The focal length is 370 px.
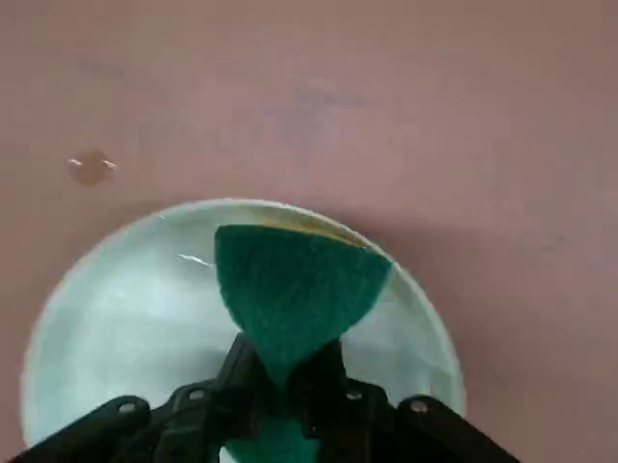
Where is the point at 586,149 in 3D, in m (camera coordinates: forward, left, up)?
(0.161, -0.119, 0.037)

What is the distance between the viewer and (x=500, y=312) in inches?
6.64

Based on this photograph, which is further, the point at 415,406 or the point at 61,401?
the point at 61,401

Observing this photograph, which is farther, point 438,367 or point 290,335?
point 438,367

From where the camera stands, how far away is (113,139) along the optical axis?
164mm

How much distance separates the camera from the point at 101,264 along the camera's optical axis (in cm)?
15.5

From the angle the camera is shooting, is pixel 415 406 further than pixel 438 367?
No

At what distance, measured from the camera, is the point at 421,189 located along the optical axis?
16.3 centimetres

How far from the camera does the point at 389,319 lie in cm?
16.4

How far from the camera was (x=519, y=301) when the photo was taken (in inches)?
6.61

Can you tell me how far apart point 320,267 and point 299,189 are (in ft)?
0.167

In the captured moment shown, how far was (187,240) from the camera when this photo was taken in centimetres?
16.1

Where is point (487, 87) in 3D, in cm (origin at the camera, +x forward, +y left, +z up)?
(15.9, -7.5, 6.4)

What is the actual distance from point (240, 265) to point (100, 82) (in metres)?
0.110

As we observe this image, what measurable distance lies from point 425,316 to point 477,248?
0.134ft

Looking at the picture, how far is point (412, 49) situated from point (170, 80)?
105 mm

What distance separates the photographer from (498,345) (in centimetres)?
17.0

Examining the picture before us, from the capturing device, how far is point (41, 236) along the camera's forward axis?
0.555 feet

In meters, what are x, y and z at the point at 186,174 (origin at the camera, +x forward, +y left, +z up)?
(0.165, 0.055, 0.027)

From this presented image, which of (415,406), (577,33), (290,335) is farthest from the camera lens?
(577,33)

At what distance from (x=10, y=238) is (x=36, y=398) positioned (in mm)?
72

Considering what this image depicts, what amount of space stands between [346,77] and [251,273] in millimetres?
95

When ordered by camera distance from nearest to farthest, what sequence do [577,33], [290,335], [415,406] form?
[415,406] → [290,335] → [577,33]
